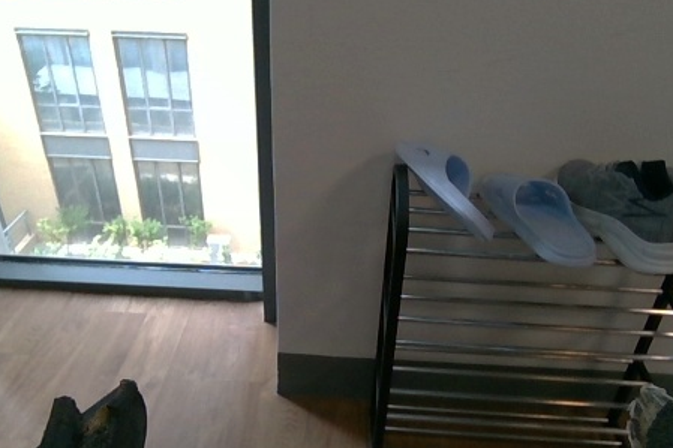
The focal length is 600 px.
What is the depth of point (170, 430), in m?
1.095
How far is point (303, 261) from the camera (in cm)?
106.3
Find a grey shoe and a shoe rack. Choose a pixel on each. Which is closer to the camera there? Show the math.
Grey shoe: at (627, 204), depth ≈ 75.0 cm
Shoe rack: at (594, 331), depth ≈ 111.5 cm
Compare the depths: 75.0 < 111.5
Closer to the camera: grey shoe
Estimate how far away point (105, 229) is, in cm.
165.8
